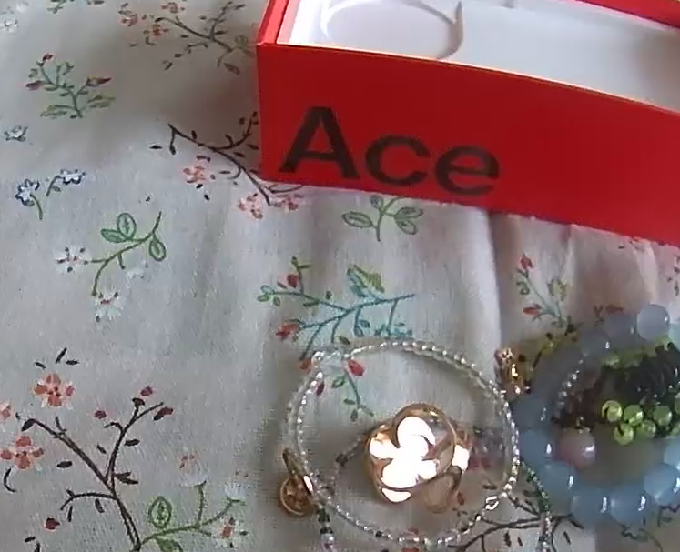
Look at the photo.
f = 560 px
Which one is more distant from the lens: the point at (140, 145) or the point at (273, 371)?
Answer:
the point at (140, 145)
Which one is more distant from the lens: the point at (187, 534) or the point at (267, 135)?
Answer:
the point at (267, 135)
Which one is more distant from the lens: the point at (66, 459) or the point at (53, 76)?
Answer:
the point at (53, 76)
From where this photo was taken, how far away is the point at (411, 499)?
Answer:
165 millimeters
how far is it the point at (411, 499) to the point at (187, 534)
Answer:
58 millimeters
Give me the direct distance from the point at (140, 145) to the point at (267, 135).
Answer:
47 millimeters
